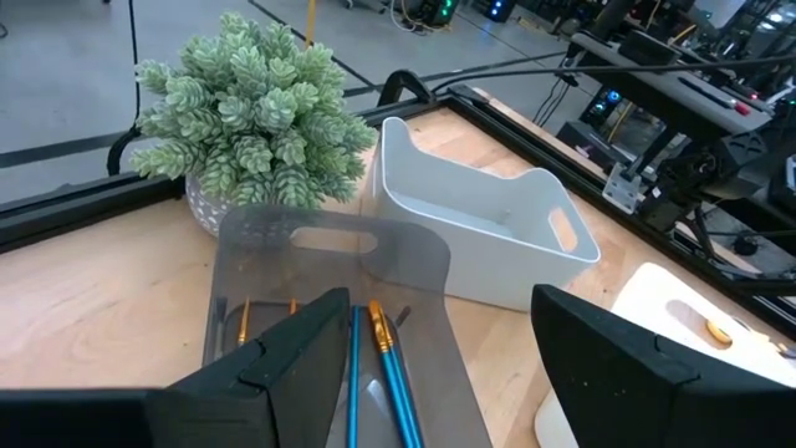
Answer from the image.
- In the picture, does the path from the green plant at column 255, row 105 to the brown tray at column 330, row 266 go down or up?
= down
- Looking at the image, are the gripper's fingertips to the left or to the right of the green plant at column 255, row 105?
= right
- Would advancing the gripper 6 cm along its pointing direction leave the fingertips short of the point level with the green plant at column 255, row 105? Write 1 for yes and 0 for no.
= 1
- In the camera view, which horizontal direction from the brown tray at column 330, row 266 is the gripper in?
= right
